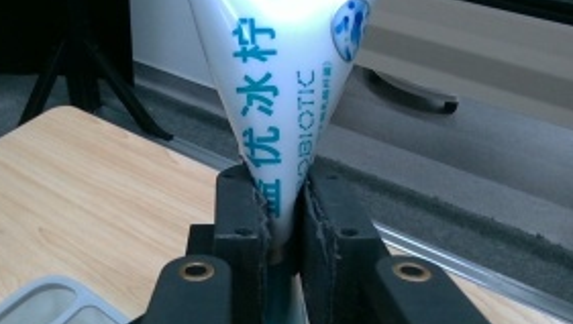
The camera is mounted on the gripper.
more distant of pixel (349, 3) / pixel (151, 31): pixel (151, 31)
range pixel (535, 82) to pixel (219, 17): 1.4 m
pixel (1, 219) to pixel (151, 31) straight line: 1.3 m
pixel (488, 133) observed depth: 1.8 m
deeper object, pixel (219, 17) vs pixel (366, 94): pixel (366, 94)
farther from viewpoint pixel (1, 219) vs pixel (535, 82): pixel (535, 82)
direct distance pixel (488, 133)–pixel (349, 3): 1.9 m
